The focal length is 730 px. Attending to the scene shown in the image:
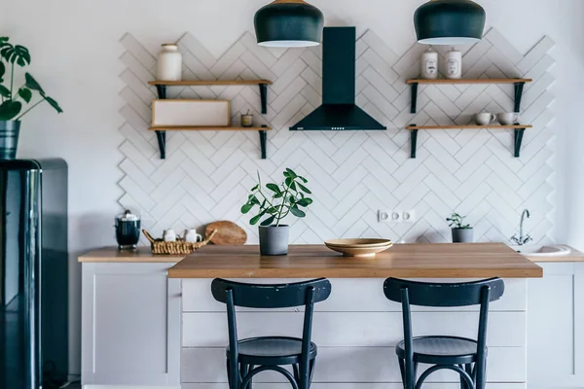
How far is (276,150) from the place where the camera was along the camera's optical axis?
17.2ft

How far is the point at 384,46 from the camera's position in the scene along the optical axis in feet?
17.0

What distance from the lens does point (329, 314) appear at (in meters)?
3.33

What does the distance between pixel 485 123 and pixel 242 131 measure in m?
1.70

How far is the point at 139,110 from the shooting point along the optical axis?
17.2 ft

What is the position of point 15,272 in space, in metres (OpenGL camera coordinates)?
(-1.68, -0.48, -4.43)

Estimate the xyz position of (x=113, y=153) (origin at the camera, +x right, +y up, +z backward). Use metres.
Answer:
(-1.29, 0.30, -5.26)

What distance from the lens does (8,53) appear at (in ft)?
16.2

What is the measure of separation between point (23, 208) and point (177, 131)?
1282 mm

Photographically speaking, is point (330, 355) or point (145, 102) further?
point (145, 102)

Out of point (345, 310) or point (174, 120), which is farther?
point (174, 120)

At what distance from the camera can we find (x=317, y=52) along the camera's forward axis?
5.20 metres

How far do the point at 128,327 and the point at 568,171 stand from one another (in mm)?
3229

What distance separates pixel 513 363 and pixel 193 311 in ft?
4.81

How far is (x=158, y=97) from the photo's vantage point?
521cm

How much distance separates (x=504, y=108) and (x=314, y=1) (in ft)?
5.06

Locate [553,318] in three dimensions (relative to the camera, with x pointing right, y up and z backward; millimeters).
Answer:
(1684, -800, -4703)

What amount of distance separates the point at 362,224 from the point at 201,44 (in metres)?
1.73

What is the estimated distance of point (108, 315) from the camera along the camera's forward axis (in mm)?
4824

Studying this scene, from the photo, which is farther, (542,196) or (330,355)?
(542,196)

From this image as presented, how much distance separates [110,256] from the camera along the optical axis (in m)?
4.80
